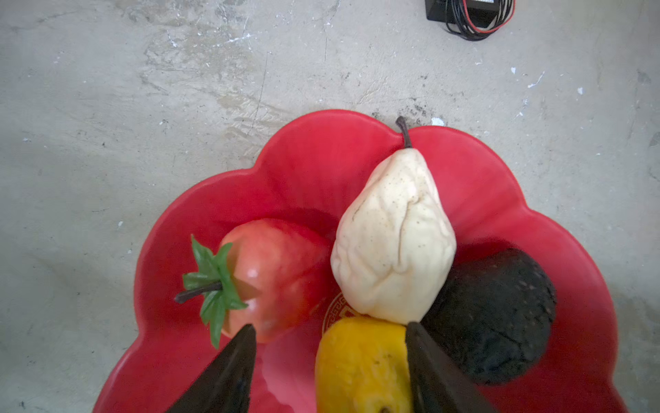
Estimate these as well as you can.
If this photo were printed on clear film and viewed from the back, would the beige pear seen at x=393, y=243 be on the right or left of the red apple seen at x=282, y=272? left
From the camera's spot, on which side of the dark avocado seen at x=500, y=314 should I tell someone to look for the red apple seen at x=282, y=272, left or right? left
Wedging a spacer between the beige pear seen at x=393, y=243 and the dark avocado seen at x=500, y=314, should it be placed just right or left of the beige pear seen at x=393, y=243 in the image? right
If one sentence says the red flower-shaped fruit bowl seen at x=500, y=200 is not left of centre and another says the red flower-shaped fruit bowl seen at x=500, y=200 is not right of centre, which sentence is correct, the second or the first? the first
